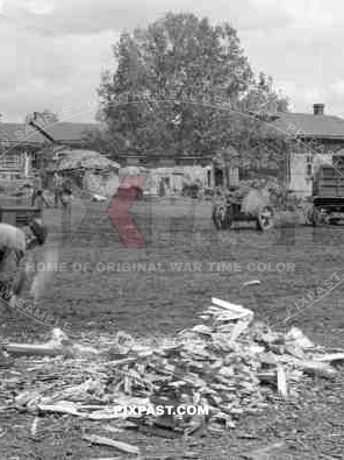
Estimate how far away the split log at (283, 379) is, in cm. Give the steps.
Edge pixels: (280, 364), (283, 397)
True span: about 28.2 cm
Span in the image = sqrt((283 - 280)^2 + (397 - 364)^2) = 33 px
Focal length: about 740 px
Depth = focal length * true span / span in the image = 740 * 28.2 / 33 = 632.4 cm
